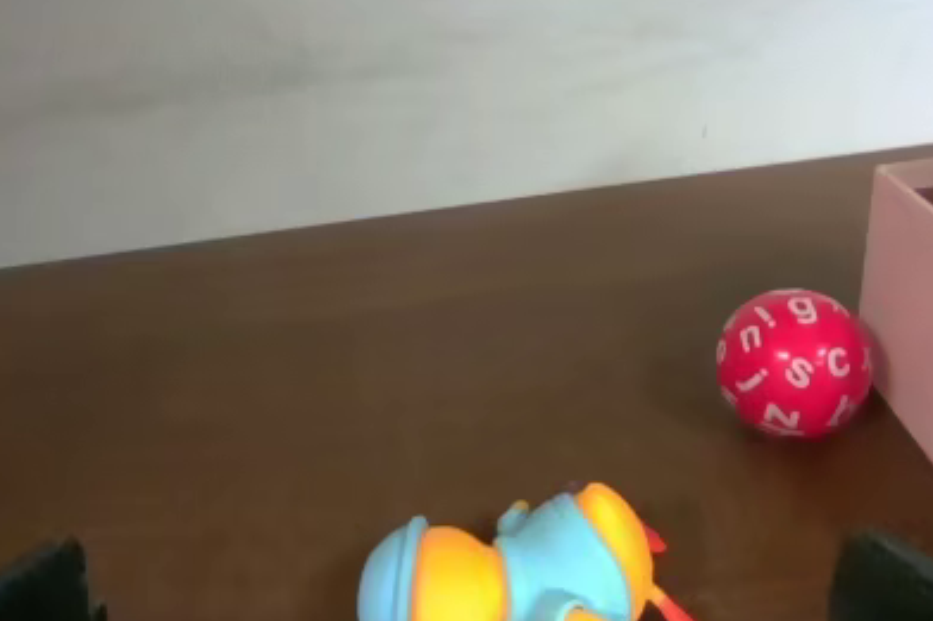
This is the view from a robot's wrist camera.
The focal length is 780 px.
Q1. how far to strafe and how far to raise or lower to aim at the duck toy
(Unit: cm) Number only. Use signs: + is right and up.
A1. (3, -12)

Q2. How far would the fingers have to move in a straight line to touch the red numbered ball? (Unit: cm) Number only.
A2. 26

Q3. Along the direction of approach, how far does the duck toy lie ahead of the tips? (Unit: cm) Number only.
A3. 11

